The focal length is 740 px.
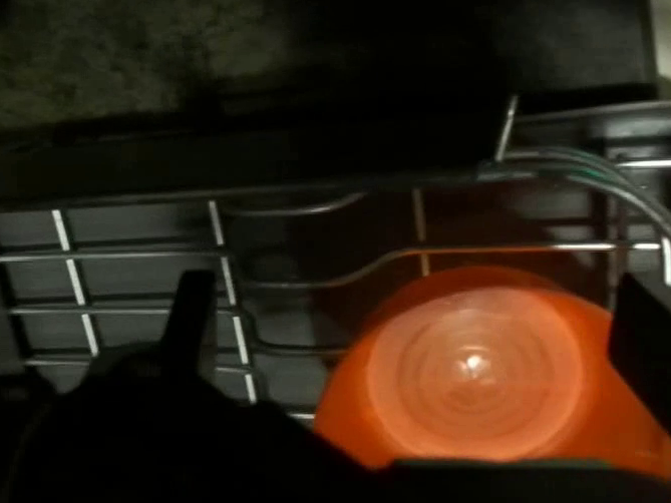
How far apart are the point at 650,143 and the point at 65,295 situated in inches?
10.97

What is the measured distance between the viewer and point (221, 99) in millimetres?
357

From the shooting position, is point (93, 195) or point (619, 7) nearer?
point (93, 195)

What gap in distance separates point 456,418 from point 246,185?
11.2cm

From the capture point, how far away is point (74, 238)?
1.173 ft

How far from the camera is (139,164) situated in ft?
0.91

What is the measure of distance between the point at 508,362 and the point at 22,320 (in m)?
0.26

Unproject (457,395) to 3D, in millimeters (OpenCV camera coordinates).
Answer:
(42, 50, 266)

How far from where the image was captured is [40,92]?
38.3cm

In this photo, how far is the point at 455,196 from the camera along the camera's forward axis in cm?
29.8

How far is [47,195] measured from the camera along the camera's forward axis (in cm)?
25.7

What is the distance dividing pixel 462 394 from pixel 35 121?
273 mm

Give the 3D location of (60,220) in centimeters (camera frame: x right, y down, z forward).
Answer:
(-13.5, -1.5, 35.2)

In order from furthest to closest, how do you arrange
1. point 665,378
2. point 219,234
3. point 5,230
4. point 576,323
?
point 5,230
point 219,234
point 576,323
point 665,378

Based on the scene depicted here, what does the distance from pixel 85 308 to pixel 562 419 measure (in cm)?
23.4

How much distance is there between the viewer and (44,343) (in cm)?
38.8

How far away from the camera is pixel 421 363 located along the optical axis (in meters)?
0.26

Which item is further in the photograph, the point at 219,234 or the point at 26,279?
the point at 26,279

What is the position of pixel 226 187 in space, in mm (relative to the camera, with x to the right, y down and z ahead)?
(-35, -20, 232)

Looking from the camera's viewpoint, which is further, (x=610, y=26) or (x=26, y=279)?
(x=26, y=279)

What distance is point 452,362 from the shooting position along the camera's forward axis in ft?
0.86

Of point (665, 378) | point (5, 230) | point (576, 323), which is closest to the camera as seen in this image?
point (665, 378)

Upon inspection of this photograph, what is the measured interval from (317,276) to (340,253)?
0.66 inches
